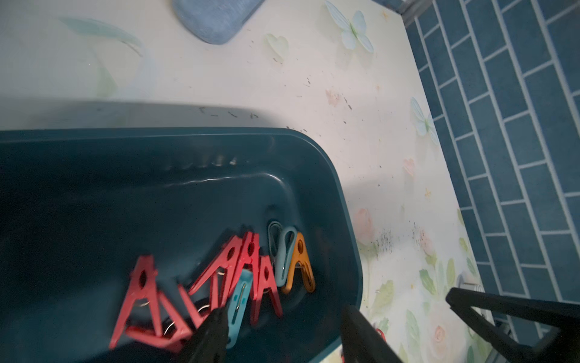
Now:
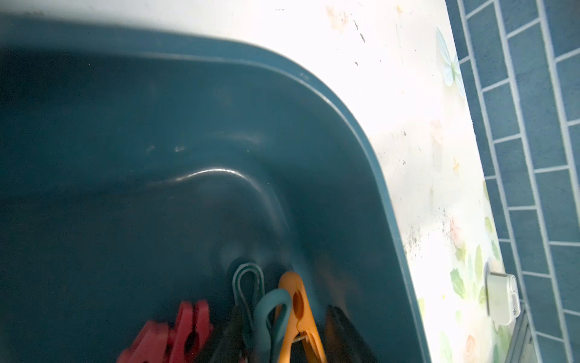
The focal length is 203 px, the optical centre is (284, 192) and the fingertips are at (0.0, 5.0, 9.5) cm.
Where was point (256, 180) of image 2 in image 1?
[283, 182]
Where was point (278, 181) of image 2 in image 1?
[294, 184]
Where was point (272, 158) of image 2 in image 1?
[292, 172]
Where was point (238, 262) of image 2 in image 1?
[271, 220]
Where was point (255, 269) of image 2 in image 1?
[278, 225]
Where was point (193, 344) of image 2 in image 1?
[248, 246]
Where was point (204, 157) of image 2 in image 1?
[259, 165]
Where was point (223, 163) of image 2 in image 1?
[268, 171]
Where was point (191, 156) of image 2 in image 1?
[254, 163]
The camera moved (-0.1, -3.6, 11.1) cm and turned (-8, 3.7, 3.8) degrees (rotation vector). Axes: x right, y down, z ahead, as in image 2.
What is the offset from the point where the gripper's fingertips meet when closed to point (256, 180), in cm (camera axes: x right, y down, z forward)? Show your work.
Match in image 1: (283, 182)
Lens distortion: small
With the camera's turn undone = (283, 182) rotated by (8, -3.7, -3.8) degrees = (268, 154)
Parallax in y = 154 - 180 = -26 px
Pixels from centre = 154 - 192 = -38 px
Depth = (focal length * move down - pixels from centre * move ahead) / parallax = (203 * (-3.6) - (-38) * 11.1) / (-26) = (-730.8 - (-421.8)) / (-26) = -309 / (-26) = 11.9 cm
Right of the camera = (x - centre x) * depth / focal length = (256 - 284) * 11.9 / 203 = -1.6 cm
Down from the camera = (y - centre y) * depth / focal length = (180 - 192) * 11.9 / 203 = -0.7 cm
Offset = (right, down, depth) - fingertips = (-1.6, -0.7, 11.9) - (0.0, 5.0, 9.5) = (-1.6, -5.7, 2.4) cm
Would the fingertips close on that exact spot? no
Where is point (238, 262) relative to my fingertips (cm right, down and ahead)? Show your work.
Match in image 1: (271, 220)
Lens distortion: small
With the camera's turn undone = (271, 220) rotated by (8, -3.7, -3.8) degrees = (259, 193)
Parallax in y = 193 - 262 = -69 px
Pixels from centre = 193 - 192 = 1 px
Depth = (focal length * move down - pixels from centre * move ahead) / parallax = (203 * (-3.6) - 1 * 11.1) / (-69) = (-730.8 - 11.1) / (-69) = -741.9 / (-69) = 10.8 cm
Right of the camera: about -2.4 cm
Down from the camera: about 3.4 cm
Offset = (right, down, depth) - fingertips = (-2.4, 3.4, 10.8) - (0.0, 5.0, 9.5) = (-2.4, -1.6, 1.3) cm
Would the fingertips close on that exact spot? no
